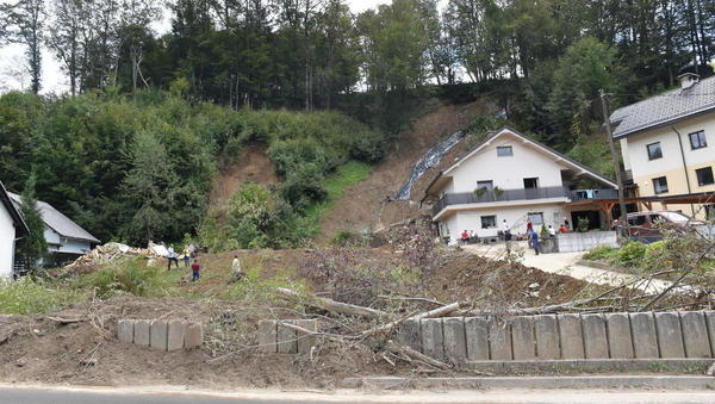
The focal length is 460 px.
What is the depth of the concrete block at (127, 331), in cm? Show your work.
Endpoints: (125, 319), (126, 342)
Actual span ≈ 36.8 cm
Span in pixels = √((126 − 125)² + (342 − 319)²) = 23 px
Distance = focal length × actual span / span in pixels = 460 × 36.8 / 23 = 736.0 cm
